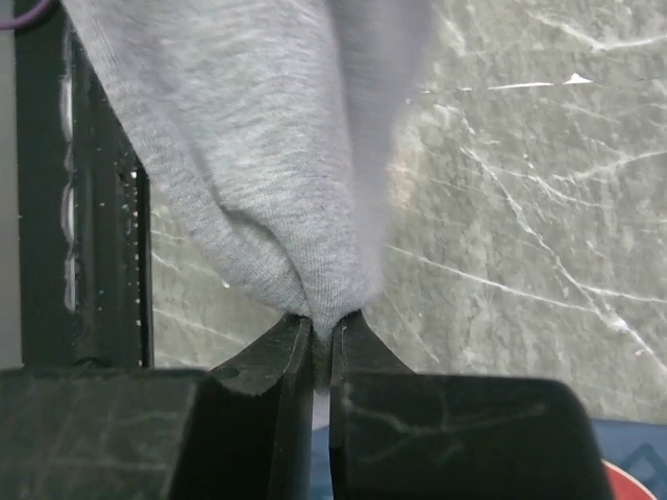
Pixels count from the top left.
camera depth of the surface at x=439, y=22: 0.397m
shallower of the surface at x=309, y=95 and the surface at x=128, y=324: The surface at x=309, y=95
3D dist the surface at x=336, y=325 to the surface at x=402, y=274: 0.279m
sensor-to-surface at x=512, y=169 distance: 0.384m
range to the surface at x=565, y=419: 0.031m
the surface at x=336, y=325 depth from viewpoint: 0.108m
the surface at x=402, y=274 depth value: 0.381m
